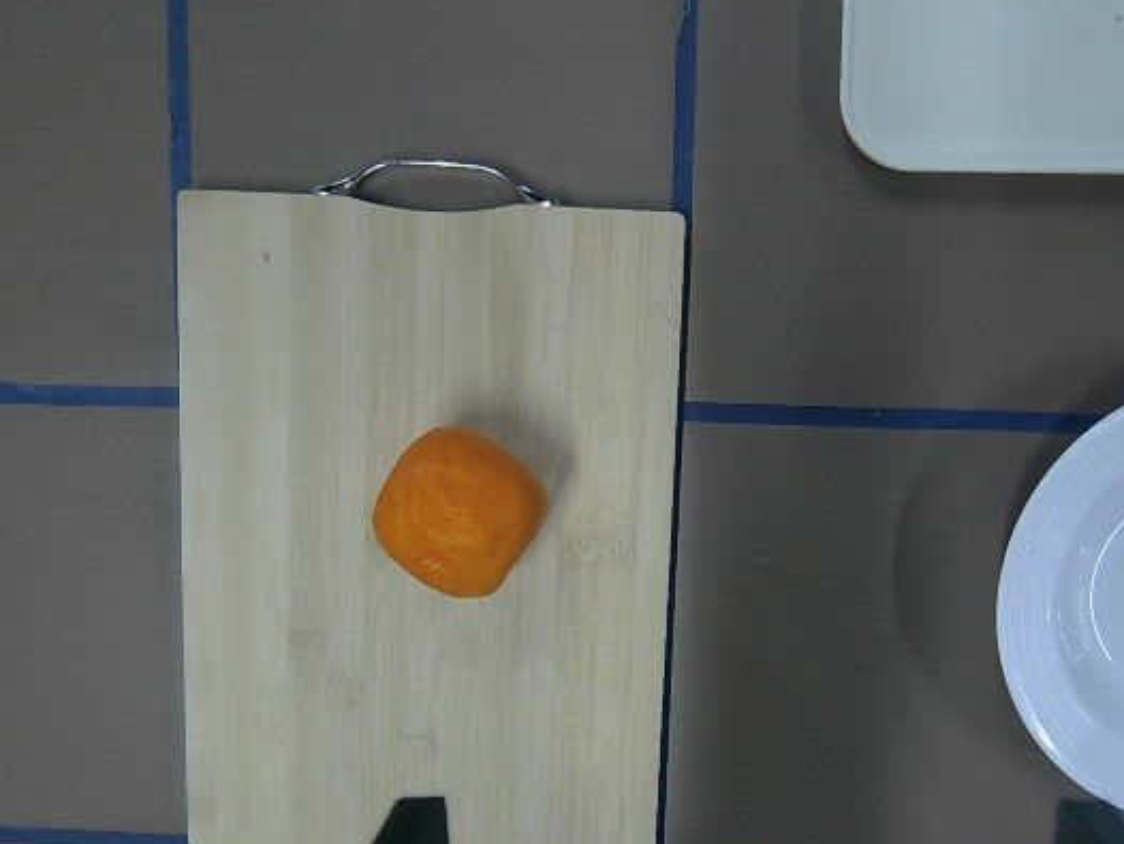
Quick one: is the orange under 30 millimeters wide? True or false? false
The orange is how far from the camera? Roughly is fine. about 427 millimeters
